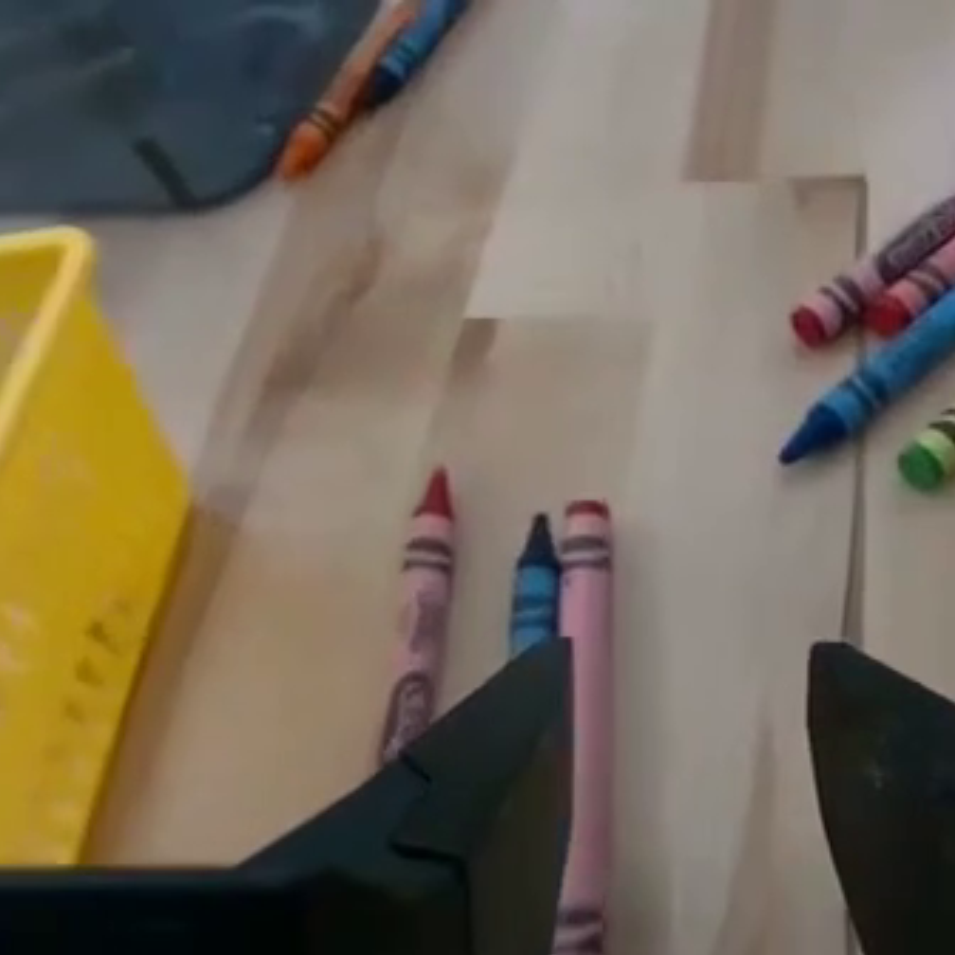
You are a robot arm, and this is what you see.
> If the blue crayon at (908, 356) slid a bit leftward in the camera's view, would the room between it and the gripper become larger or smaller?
smaller
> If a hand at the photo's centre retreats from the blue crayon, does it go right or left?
left
